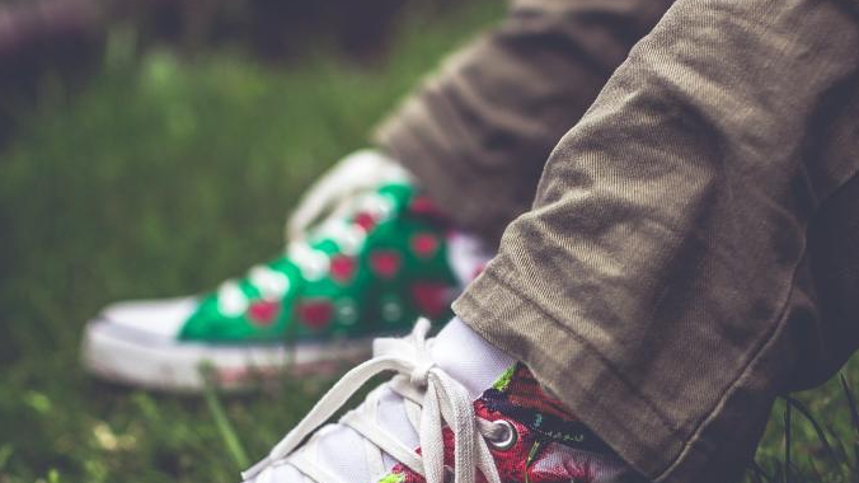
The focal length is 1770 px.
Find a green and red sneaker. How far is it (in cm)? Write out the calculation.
Position in the image: (304, 292)
Opposite edges: (101, 374), (466, 231)
Span in pixels = √((466 − 101)² + (374 − 231)²) = 392 px
Real span ≈ 20.7 cm
Distance from the camera = focal length × real span / span in pixels = 1770 × 20.7 / 392 = 93.5 cm
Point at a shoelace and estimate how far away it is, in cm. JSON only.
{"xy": [369, 423], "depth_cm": 68.5}
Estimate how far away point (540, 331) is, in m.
0.627
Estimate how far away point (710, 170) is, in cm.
60.9
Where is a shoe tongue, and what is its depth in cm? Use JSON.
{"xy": [355, 448], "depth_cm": 68.7}
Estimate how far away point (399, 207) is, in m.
0.923
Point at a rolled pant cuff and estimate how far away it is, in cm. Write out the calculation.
Position in the image: (613, 394)
Opposite edges: (466, 289), (735, 481)
Span in pixels = √((735 − 466)² + (481 − 289)²) = 330 px
Real span ≈ 11.7 cm
Distance from the camera = focal length × real span / span in pixels = 1770 × 11.7 / 330 = 62.8 cm
